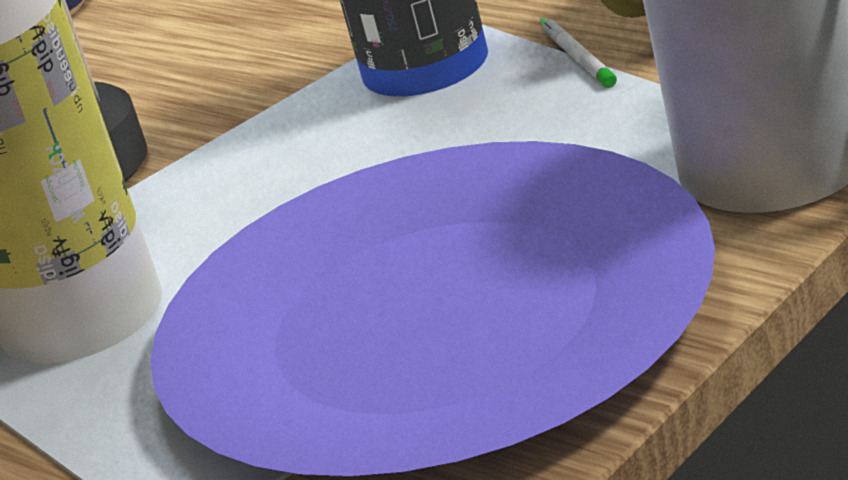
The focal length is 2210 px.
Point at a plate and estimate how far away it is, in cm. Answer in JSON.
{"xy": [432, 308], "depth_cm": 92.0}
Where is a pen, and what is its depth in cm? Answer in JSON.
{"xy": [579, 53], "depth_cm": 107.7}
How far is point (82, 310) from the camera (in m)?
0.948
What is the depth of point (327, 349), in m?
0.912
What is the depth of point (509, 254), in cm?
94.1
